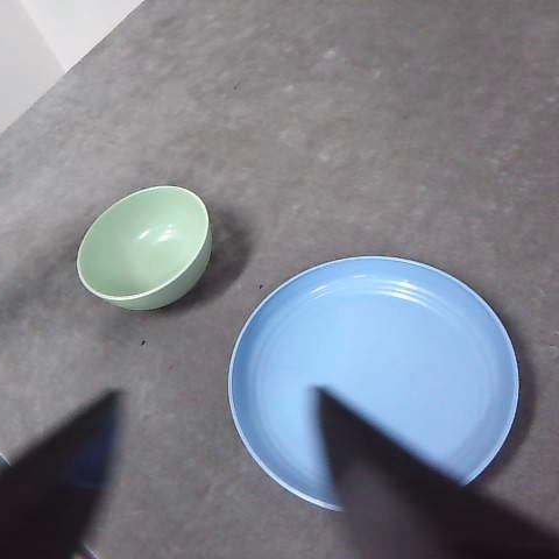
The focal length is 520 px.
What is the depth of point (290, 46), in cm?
69.0
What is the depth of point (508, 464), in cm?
33.9
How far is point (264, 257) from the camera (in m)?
0.50
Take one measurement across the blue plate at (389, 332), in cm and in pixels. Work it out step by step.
Real size ≈ 19.8 cm
Edges: (231, 407), (511, 348)
Apparent size = √((511 - 231)² + (407 - 348)²) = 286 px
